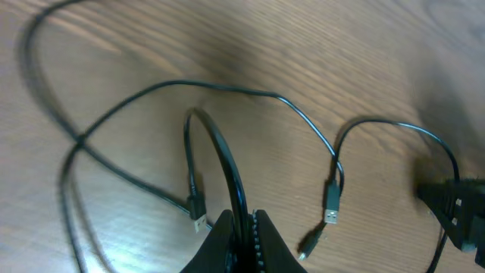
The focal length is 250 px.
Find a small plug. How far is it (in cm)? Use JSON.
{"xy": [195, 200], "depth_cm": 22.5}
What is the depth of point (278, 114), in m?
0.268
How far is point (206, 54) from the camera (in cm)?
25.6
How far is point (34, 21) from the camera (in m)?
0.214
